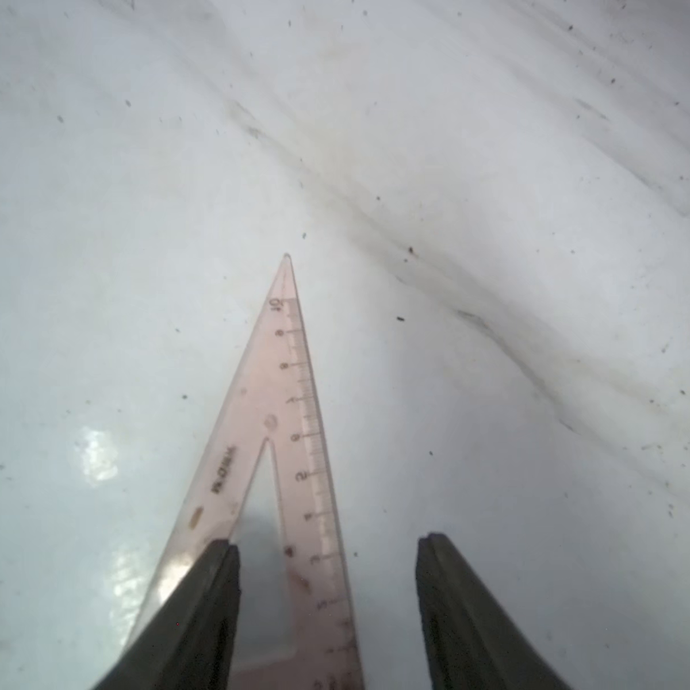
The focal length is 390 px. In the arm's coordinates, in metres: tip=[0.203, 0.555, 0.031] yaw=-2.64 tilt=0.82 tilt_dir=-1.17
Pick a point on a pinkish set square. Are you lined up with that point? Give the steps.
Pinkish set square: pixel (287, 382)
Going straight down, the gripper lands at: (324, 550)
Gap right in the image ~ -0.012 m
Gap up in the image ~ 0.043 m
Image right, in the arm's axes = (cos(yaw), sin(yaw)) = (cos(-2.64), sin(-2.64)) = (-0.877, -0.481)
Image up, in the arm's axes = (-sin(yaw), cos(yaw)) = (0.481, -0.877)
Move = gap right * image right + gap up * image up = -0.012 * (-0.877, -0.481) + 0.043 * (0.481, -0.877) = (0.031, -0.032) m
Target = tip + move = (0.203, 0.555) + (0.031, -0.032) = (0.234, 0.523) m
Distance to move = sqrt(0.031**2 + (-0.032)**2) = 0.045 m
Lined up (within 0.02 m)? 0.045 >= 0.02, so no
